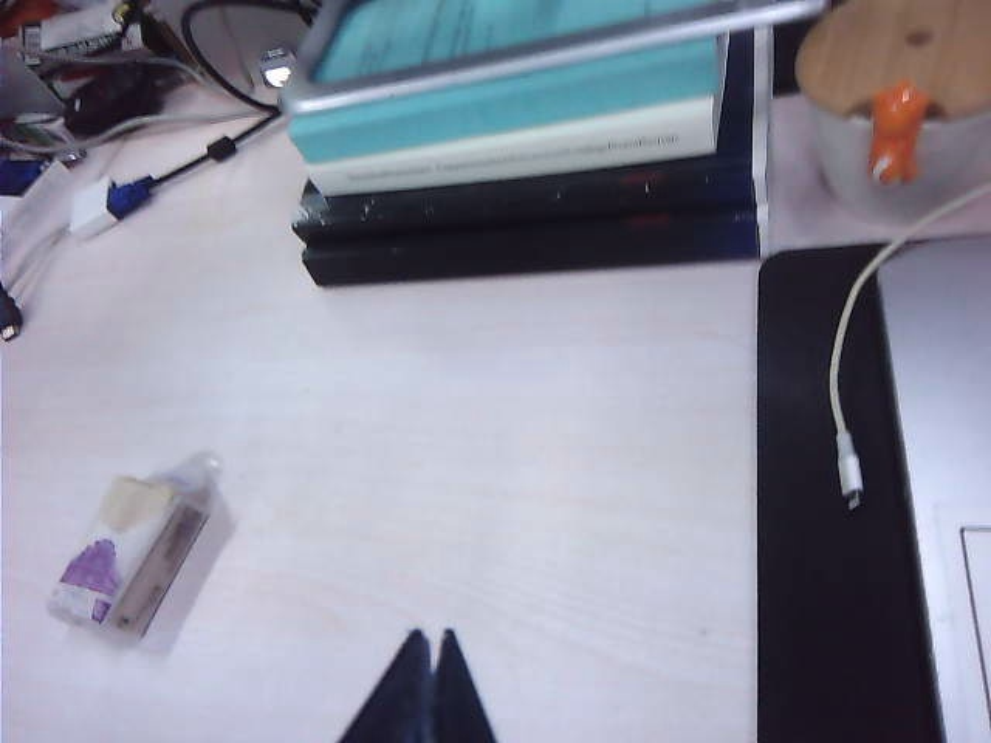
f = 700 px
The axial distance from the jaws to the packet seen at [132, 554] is 20.3 cm.
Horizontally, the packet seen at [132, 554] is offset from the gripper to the left.
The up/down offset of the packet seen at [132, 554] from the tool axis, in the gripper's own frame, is 20.0 cm down.
